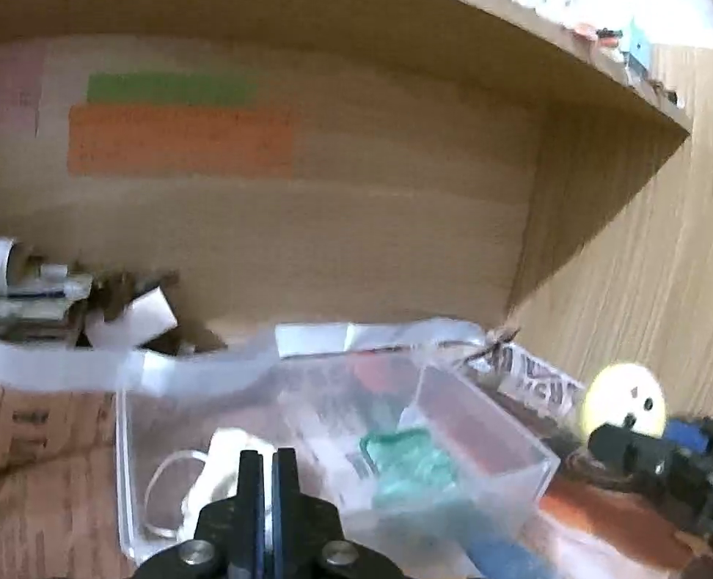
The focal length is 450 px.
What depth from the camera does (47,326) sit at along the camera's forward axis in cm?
24.7

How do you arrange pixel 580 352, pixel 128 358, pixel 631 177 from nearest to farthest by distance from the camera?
pixel 128 358 → pixel 631 177 → pixel 580 352

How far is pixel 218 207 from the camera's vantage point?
15.71 inches

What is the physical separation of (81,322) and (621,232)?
1.717 ft

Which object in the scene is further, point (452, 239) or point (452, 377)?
point (452, 239)

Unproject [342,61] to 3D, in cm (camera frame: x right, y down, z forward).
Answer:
(-0.5, -22.1, 39.9)

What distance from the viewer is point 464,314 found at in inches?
22.54

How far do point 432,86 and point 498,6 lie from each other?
0.789 feet

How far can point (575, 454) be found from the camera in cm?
40.1

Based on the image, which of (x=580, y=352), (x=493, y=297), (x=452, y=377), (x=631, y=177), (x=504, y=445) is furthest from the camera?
(x=493, y=297)

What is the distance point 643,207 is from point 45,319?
0.54m

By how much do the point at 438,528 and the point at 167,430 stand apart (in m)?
0.21

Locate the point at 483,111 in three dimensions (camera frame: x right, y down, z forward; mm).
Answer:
(153, -207, 483)

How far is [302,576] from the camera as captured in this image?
70 mm

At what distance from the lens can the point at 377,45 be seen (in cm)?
34.4

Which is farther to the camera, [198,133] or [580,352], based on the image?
[580,352]

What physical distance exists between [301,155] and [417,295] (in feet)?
0.70

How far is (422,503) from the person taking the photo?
0.679ft

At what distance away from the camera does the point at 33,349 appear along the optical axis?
8.16 inches

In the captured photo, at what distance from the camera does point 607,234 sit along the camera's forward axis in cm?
44.8

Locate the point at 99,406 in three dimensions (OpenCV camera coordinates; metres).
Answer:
(-0.168, 0.075, 0.256)

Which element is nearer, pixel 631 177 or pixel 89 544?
pixel 89 544

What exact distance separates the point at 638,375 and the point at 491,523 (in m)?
0.14
